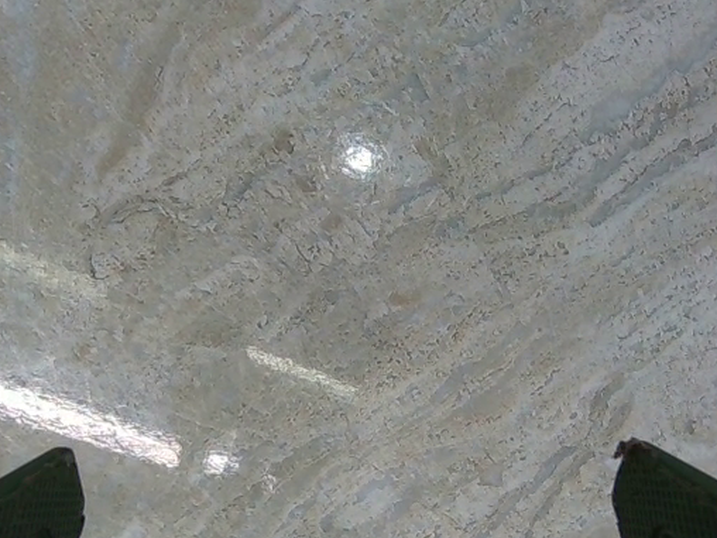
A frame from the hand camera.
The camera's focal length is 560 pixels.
Estimate how far from the lens the spot at <267, 43> is.
a: 27 centimetres
b: 15 centimetres
b
depth of the spot at <314, 266>
a: 11 centimetres
b: 17 centimetres
b
Range to the spot at <88, 154>?
a: 8 centimetres
b: 15 centimetres
c: 4 centimetres
d: 28 centimetres
b
